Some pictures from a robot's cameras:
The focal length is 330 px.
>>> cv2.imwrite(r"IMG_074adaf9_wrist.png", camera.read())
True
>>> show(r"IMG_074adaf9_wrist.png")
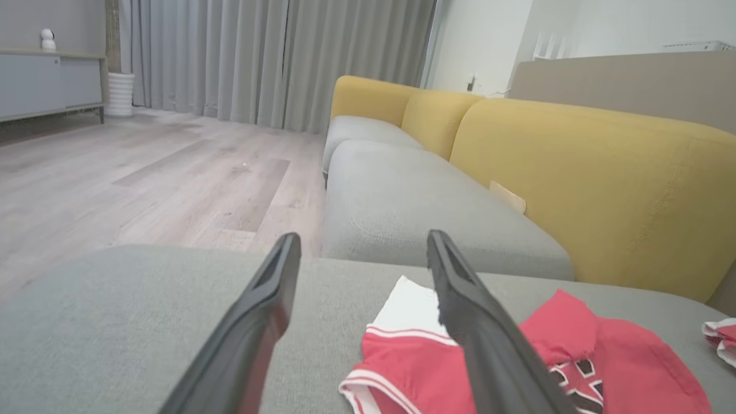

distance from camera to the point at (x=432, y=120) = 2.02 m
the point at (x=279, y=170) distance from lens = 2.10 m
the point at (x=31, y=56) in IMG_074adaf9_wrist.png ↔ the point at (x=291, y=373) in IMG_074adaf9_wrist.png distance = 2.45 m
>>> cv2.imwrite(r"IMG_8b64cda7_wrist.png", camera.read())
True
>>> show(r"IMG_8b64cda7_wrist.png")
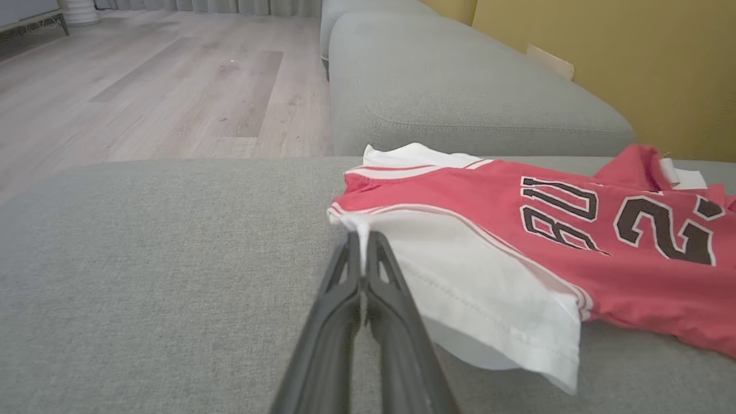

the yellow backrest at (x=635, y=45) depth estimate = 0.67 m
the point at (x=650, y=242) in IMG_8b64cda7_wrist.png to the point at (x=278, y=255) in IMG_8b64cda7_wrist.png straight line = 0.27 m
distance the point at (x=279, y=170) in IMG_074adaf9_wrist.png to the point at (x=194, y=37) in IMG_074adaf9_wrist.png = 2.16 m
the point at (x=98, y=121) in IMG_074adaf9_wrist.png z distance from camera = 2.50 m
